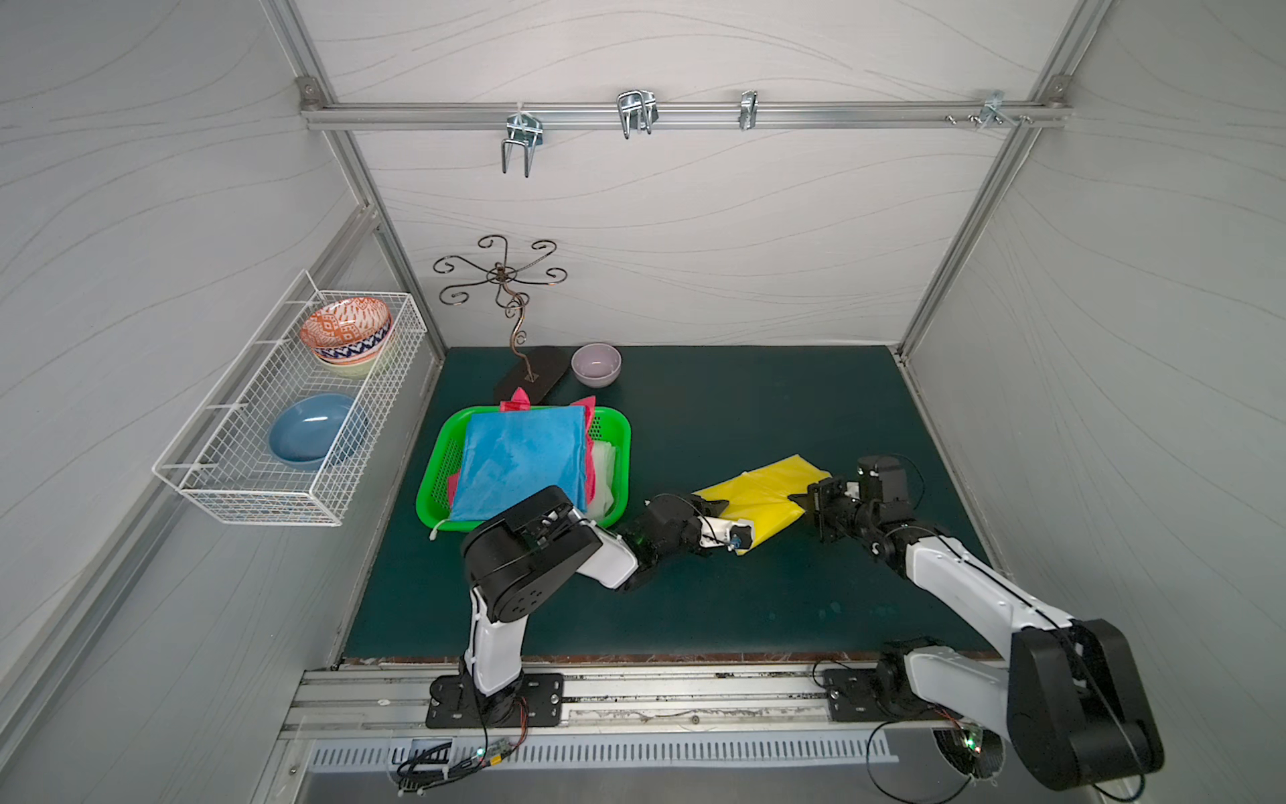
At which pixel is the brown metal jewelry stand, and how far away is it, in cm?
(514, 301), 98.5 cm
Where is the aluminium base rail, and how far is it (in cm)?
(700, 702), 76.2 cm
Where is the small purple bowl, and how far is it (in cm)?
(597, 366), 116.1 cm
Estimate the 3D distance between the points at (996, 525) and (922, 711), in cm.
41.7
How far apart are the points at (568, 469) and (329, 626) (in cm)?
47.8
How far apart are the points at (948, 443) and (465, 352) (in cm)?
117.0
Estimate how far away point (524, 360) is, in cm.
110.7
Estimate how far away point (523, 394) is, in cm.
102.9
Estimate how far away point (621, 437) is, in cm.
96.7
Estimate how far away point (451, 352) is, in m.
1.247
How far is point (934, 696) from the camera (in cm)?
60.8
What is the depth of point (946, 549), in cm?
58.3
